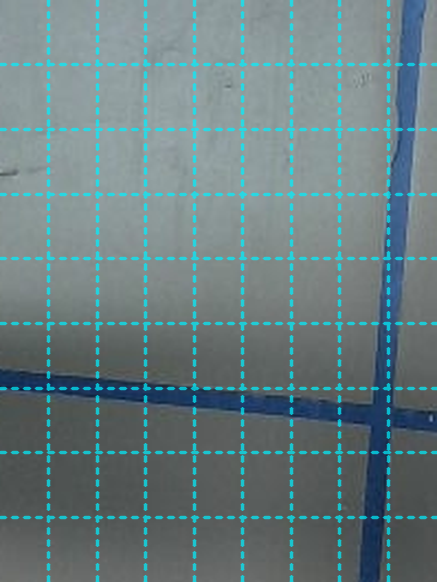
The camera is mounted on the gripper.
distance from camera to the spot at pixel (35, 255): 515 millimeters.
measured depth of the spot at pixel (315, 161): 483 millimeters.
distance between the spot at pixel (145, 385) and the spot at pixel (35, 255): 85 millimeters.
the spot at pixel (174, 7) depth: 497 millimeters.
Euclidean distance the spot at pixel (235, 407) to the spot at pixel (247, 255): 74 millimeters.
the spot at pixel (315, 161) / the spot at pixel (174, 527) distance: 191 millimeters.
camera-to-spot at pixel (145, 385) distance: 504 millimeters.
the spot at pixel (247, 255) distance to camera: 491 millimeters.
